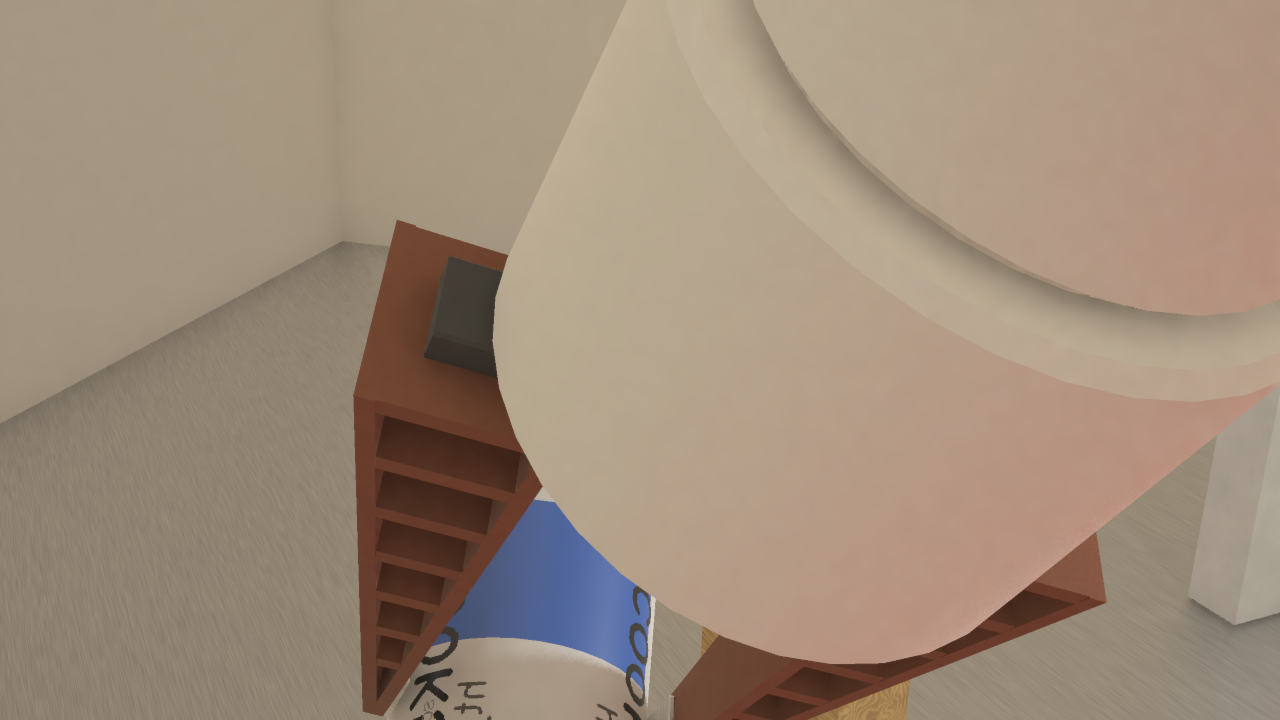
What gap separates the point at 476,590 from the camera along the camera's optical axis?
0.929 ft

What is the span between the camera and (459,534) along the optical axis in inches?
8.33

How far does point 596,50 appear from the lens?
382.8 cm

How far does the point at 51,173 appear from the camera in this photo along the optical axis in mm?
2966

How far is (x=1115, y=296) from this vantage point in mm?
128

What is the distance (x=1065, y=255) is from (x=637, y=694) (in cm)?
18.2

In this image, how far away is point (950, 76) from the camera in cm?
11.8

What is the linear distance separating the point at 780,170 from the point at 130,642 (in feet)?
7.26

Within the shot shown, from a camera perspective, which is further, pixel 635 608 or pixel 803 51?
pixel 635 608

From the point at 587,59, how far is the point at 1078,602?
3736 mm

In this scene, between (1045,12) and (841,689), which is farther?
(841,689)

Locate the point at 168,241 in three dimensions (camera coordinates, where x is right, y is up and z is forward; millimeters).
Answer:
(-1119, 281, 3394)

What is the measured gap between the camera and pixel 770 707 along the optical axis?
264 mm

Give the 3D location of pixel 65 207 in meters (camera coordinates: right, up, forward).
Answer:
(-1.214, 0.322, 3.021)

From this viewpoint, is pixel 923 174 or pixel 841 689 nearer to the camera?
pixel 923 174

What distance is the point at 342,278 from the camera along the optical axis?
3.89 metres

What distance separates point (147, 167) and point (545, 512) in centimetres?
322.1

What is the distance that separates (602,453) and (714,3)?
53 mm

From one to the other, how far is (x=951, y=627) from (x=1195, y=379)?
0.175 feet

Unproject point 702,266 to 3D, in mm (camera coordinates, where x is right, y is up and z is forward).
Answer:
(6, 9, 139)

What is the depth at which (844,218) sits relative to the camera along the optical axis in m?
0.13

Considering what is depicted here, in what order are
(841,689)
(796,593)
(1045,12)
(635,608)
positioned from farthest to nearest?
(635,608) → (841,689) → (796,593) → (1045,12)

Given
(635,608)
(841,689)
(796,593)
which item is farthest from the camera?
(635,608)
